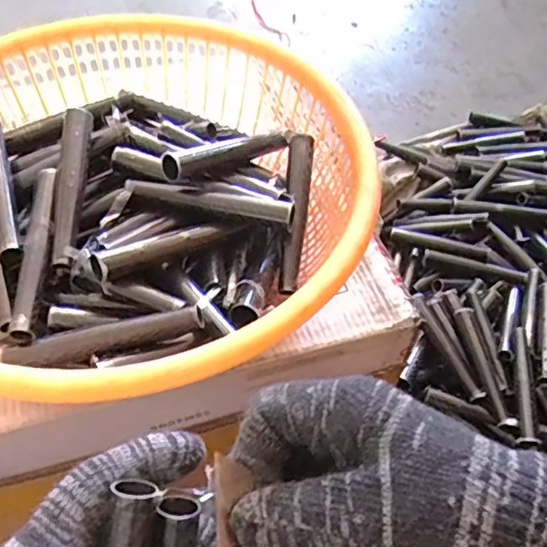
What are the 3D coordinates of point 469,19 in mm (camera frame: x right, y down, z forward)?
(436, -566, 1308)

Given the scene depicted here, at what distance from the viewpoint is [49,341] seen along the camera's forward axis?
425mm

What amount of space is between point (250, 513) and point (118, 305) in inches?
10.93

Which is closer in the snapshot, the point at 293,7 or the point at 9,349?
the point at 9,349

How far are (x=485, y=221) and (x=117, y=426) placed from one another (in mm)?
619

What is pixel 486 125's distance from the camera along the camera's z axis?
1066 millimetres

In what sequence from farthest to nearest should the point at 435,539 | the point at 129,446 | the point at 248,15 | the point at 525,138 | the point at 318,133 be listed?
the point at 248,15, the point at 525,138, the point at 318,133, the point at 129,446, the point at 435,539

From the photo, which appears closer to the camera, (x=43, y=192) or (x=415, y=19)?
(x=43, y=192)

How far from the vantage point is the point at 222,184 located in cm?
51.5

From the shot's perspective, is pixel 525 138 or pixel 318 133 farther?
pixel 525 138

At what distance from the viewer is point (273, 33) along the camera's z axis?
50.72 inches

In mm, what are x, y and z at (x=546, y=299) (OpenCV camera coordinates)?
(371, 36, 796)

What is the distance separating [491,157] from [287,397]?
903 mm

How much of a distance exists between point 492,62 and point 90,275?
1092 mm

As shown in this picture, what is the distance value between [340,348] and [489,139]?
675 millimetres

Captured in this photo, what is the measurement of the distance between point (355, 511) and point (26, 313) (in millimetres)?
306

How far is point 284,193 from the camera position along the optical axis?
1.665 feet

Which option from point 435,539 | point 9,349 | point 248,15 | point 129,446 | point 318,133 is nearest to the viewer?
point 435,539

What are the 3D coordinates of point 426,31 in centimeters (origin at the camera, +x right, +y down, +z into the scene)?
(34.0, -53.6, 130.0)

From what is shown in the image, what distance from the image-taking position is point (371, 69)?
4.023 feet

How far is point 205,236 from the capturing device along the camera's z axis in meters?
0.485

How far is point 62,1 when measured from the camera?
1318 mm

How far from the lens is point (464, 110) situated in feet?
3.724
